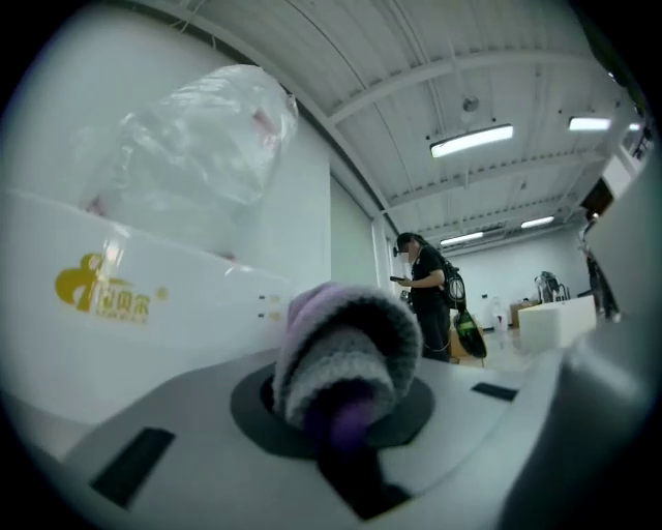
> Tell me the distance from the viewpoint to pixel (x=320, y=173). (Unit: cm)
129.5
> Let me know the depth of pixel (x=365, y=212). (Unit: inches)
103.6
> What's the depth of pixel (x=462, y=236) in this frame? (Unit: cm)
321.4
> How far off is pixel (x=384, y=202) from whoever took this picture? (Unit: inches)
99.6
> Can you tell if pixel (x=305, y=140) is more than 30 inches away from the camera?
Yes.
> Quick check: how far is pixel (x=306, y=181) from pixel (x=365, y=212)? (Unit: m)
1.771
